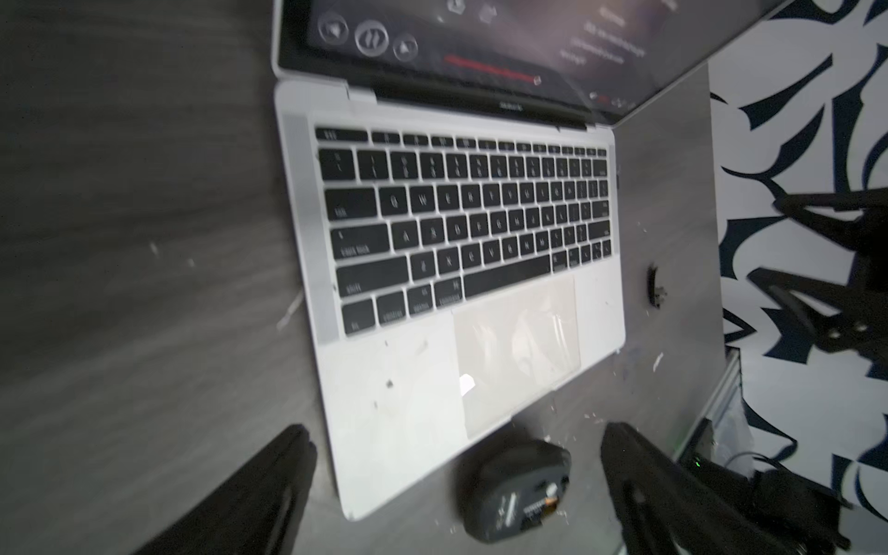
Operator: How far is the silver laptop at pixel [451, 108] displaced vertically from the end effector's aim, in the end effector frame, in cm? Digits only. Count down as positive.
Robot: -8.3
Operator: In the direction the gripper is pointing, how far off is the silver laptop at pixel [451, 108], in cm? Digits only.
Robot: 15.5
